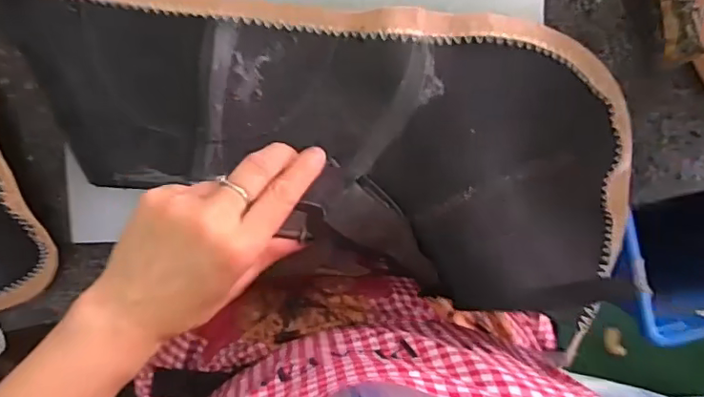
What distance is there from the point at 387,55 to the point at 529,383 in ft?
0.641

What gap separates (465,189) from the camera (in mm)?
340

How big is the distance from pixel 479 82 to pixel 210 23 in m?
0.166

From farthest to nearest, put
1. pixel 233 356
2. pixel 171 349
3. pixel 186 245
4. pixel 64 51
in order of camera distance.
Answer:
1. pixel 171 349
2. pixel 233 356
3. pixel 64 51
4. pixel 186 245

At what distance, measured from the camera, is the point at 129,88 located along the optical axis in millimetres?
324

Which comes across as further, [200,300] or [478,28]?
[478,28]

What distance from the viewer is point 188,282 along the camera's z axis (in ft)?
0.912

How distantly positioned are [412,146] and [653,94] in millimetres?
171

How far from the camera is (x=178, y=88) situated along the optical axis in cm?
32.4

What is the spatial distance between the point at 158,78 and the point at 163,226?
0.103 m

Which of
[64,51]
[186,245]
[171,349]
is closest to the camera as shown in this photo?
[186,245]

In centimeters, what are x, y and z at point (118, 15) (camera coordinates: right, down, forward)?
(-14.0, -11.0, 31.8)

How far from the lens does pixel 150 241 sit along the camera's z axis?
10.93 inches

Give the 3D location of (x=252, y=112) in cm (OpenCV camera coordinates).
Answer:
(-6.3, -5.3, 33.7)

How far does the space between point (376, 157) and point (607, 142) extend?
6.17 inches

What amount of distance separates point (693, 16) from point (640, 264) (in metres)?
0.463

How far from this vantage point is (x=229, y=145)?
1.096 ft

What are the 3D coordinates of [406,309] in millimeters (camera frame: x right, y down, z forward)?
(40, 85, 427)

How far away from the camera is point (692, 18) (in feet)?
1.075

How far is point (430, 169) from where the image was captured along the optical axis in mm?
341

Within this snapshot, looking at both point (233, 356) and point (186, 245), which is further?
point (233, 356)

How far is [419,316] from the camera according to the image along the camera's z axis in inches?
16.67

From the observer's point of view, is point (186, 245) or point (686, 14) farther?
point (686, 14)
